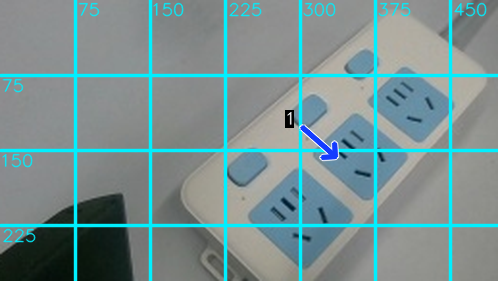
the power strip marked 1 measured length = 17.4 cm.
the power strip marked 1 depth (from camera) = 19.7 cm.
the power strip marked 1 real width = 7.0 cm.
